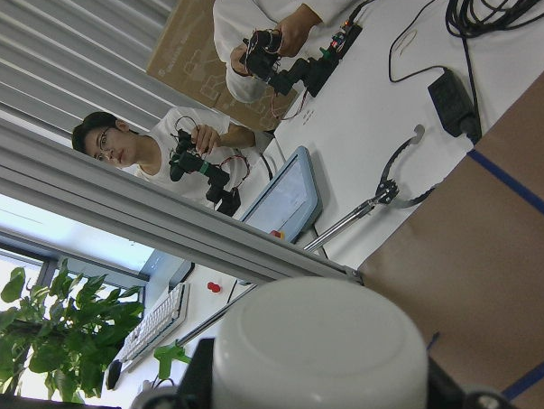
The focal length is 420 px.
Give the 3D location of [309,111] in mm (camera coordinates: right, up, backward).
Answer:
(97, 238, -1068)

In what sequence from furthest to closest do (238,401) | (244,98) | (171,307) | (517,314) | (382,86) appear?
(244,98)
(171,307)
(382,86)
(517,314)
(238,401)

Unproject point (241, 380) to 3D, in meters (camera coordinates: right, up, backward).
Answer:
(-0.007, -0.043, -0.102)

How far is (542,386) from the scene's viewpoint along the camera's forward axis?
0.349 meters

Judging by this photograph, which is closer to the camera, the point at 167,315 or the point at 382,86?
the point at 382,86

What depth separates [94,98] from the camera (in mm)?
3188

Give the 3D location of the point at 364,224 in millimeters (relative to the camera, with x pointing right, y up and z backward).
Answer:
(163, -35, -728)

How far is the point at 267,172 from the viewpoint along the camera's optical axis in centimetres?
113.3

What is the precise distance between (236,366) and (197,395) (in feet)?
0.066

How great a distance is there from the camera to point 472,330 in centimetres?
41.8

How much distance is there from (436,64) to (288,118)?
0.490m

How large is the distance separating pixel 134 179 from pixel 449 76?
506 mm

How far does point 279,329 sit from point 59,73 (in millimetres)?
3473

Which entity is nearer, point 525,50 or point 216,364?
point 216,364

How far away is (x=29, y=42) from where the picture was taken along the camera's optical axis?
2915 millimetres

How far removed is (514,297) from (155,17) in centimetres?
312.4

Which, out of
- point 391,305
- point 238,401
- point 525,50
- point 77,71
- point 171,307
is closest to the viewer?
point 238,401

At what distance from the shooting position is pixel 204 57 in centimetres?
270.7

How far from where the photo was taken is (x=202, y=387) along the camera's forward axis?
0.121 m

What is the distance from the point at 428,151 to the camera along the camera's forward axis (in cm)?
66.9

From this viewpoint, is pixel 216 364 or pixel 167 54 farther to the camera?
pixel 167 54

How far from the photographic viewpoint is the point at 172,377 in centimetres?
112.0

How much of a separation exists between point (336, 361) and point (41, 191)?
1.278 feet
